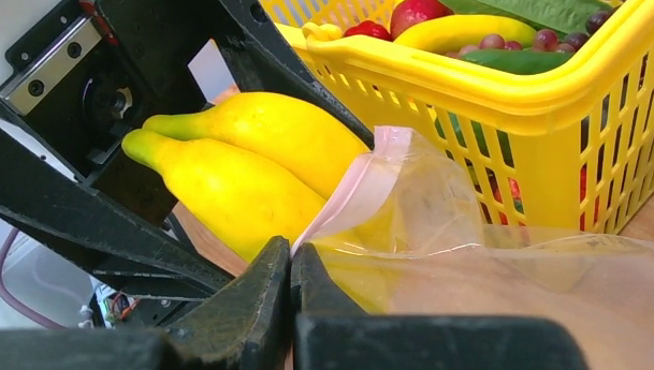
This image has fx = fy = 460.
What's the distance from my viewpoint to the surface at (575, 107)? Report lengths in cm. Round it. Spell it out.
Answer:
eighteen centimetres
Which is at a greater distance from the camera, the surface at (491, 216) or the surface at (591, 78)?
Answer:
the surface at (491, 216)
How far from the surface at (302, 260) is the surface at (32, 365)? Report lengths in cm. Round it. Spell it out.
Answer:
ten centimetres
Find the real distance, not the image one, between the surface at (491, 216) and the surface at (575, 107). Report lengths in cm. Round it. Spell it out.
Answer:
thirteen centimetres
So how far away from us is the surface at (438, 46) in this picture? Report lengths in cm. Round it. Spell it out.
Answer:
forty-four centimetres
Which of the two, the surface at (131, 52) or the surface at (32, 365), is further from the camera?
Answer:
the surface at (131, 52)
